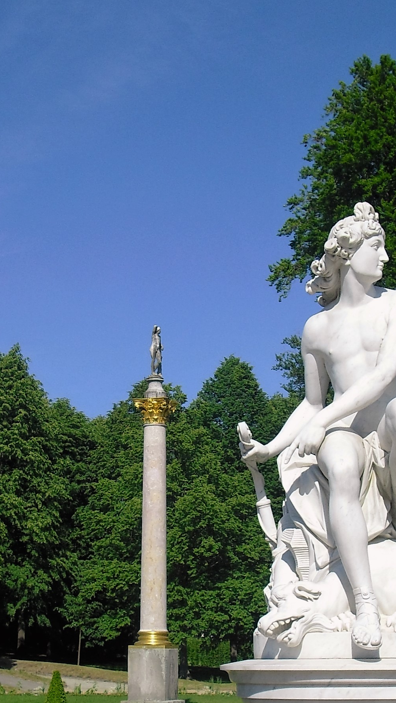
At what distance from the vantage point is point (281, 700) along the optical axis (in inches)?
212

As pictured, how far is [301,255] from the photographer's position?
26427 millimetres

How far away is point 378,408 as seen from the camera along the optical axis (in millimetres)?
6005

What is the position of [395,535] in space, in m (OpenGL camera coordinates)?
(1.14, -1.06, -6.05)

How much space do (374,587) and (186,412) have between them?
132ft

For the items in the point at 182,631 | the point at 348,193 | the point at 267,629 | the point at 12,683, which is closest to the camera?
the point at 267,629

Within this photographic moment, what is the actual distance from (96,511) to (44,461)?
303cm

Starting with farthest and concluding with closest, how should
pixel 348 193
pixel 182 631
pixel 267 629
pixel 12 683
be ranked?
pixel 182 631 → pixel 12 683 → pixel 348 193 → pixel 267 629

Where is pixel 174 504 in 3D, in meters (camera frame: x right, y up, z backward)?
(-0.89, -5.70, -39.15)

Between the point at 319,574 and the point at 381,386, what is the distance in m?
1.10

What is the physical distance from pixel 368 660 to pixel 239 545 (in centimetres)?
3231

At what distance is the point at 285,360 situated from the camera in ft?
103

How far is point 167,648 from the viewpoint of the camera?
74.5 feet

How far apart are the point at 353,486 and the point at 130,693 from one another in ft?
59.6

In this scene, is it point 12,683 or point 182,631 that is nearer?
point 12,683

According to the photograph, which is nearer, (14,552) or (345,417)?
(345,417)

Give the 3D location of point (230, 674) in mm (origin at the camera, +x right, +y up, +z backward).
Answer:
(175, -1750, -5651)

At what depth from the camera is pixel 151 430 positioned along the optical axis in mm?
24107

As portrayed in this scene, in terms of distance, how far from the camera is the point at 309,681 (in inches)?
208

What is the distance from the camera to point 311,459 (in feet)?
19.2

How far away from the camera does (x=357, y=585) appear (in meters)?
5.43

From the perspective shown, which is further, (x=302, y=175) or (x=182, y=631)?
(x=182, y=631)

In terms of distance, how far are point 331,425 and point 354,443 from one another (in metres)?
0.17
